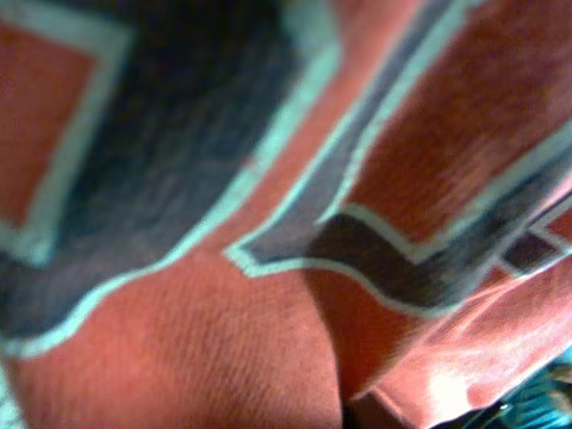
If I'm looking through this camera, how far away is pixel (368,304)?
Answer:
In camera coordinates, pixel (368,304) has a depth of 70 millimeters.
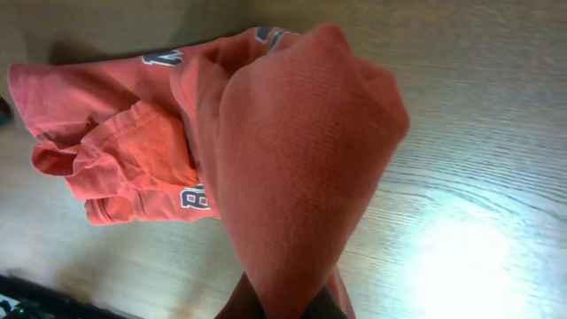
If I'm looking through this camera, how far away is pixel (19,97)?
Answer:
In camera coordinates, pixel (19,97) has a depth of 289 millimeters.
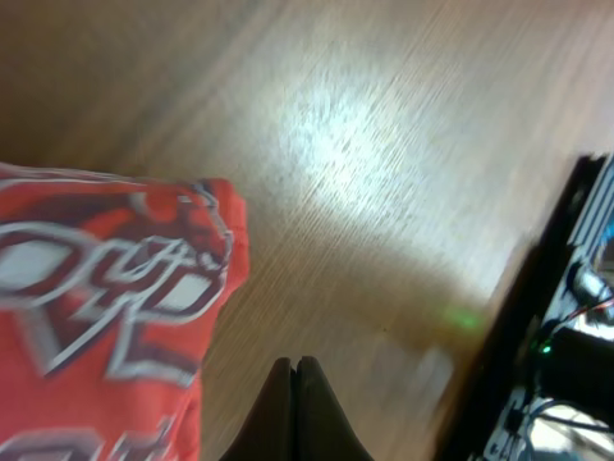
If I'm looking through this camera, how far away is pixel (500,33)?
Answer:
In camera coordinates, pixel (500,33) has a depth of 293 millimeters.
